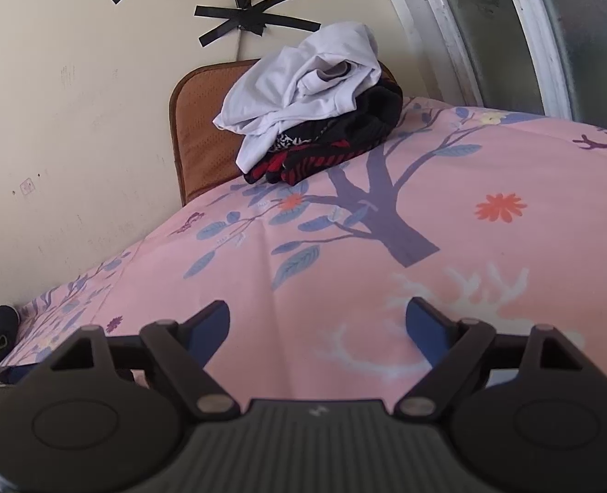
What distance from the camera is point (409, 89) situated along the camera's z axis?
558 millimetres

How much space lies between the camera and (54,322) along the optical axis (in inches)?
16.68

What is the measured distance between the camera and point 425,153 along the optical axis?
0.957 feet

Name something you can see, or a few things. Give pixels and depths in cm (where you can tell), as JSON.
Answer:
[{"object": "pink bedsheet", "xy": [461, 169], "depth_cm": 24.1}, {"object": "brown mesh cushion", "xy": [199, 131]}, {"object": "window", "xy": [530, 12]}, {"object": "crumpled white garment", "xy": [305, 81], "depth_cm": 33.0}]

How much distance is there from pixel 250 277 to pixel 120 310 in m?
0.181

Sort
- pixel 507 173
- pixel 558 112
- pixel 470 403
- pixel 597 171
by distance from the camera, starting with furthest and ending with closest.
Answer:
1. pixel 558 112
2. pixel 507 173
3. pixel 597 171
4. pixel 470 403

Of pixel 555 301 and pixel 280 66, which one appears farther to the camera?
pixel 280 66

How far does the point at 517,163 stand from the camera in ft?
0.689

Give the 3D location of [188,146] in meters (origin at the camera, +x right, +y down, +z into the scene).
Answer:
(-0.188, -0.161, 0.518)

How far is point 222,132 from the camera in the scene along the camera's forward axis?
514 millimetres

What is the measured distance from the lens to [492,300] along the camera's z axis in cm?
13.7

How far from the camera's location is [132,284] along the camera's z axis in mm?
383

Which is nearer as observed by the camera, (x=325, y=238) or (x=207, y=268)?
(x=325, y=238)

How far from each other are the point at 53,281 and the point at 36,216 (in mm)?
141

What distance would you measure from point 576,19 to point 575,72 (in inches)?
2.63

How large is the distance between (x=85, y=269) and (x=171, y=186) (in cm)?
25.3

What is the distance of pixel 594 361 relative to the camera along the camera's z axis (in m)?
0.088

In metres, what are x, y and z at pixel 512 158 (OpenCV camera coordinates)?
(0.160, -0.066, 0.221)
